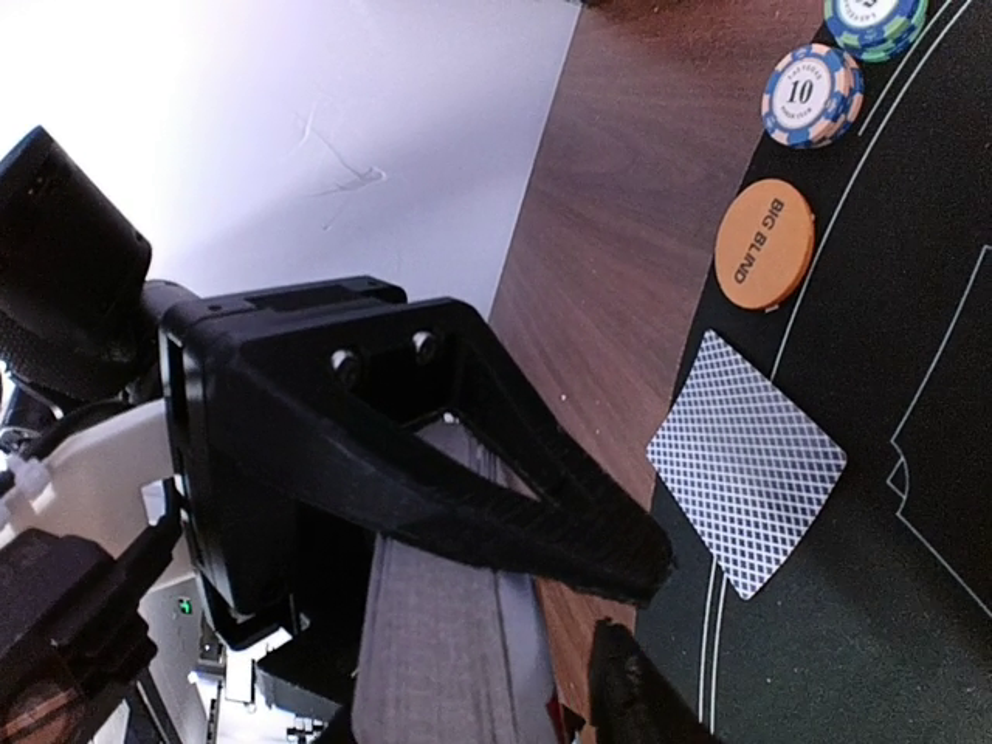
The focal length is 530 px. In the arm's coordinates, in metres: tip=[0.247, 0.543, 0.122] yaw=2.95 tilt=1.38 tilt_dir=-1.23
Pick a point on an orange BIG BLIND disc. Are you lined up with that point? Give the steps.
Orange BIG BLIND disc: pixel (766, 228)
Spot straight below the gripper: (512, 649)
Offset right in the picture ≈ 0.027 m
Offset up in the picture ≈ 0.127 m
Picture right, in the arm's axes = (cos(yaw), sin(yaw)) = (cos(2.95), sin(2.95)) = (-0.982, 0.190)
Picture up, in the arm's axes = (-sin(yaw), cos(yaw)) = (-0.190, -0.982)
Move = offset right × picture right + offset up × picture up = 0.027 × (-0.982, 0.190) + 0.127 × (-0.190, -0.982) = (-0.051, -0.120) m
Goal = tip + move = (0.247, 0.543) + (-0.051, -0.120) = (0.196, 0.423) m
Distance to move = √((-0.051)² + (-0.120)²) = 0.130 m
Lined up (within 0.02 m)? 0.130 ≥ 0.02, so no
